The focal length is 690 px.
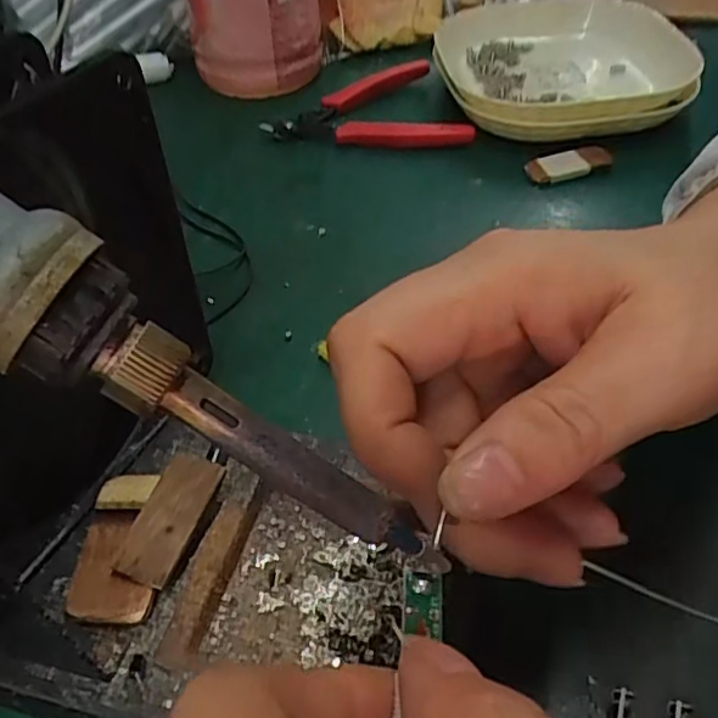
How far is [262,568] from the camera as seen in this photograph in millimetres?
213

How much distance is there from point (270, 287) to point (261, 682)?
8.52 inches

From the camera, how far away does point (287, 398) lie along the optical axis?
263 millimetres

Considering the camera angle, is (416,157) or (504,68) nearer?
(416,157)

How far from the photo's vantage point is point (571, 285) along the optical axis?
149 mm

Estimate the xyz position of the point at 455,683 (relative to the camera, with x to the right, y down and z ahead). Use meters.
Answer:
(0.016, 0.052, 0.111)

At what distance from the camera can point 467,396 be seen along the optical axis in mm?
163

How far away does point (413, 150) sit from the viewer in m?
0.391

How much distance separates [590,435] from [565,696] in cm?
9.3

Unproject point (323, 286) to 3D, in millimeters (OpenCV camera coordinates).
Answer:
(-16, -33, 314)

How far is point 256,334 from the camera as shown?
28.7 centimetres

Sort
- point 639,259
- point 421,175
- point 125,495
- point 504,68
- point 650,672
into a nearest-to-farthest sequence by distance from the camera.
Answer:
point 639,259 → point 650,672 → point 125,495 → point 421,175 → point 504,68

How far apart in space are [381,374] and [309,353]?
5.53 inches

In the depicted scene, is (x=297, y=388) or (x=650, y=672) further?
(x=297, y=388)

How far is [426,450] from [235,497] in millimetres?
97

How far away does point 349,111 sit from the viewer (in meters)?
0.422

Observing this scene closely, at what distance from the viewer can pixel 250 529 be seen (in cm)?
21.8

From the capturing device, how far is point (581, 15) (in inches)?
18.08

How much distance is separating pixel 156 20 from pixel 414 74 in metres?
0.177

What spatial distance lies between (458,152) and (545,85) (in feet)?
0.271

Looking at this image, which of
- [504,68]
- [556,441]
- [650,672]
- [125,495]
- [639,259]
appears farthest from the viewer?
[504,68]

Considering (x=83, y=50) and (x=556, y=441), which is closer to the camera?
(x=556, y=441)

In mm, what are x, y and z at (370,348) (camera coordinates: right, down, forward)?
(2, -2, 142)
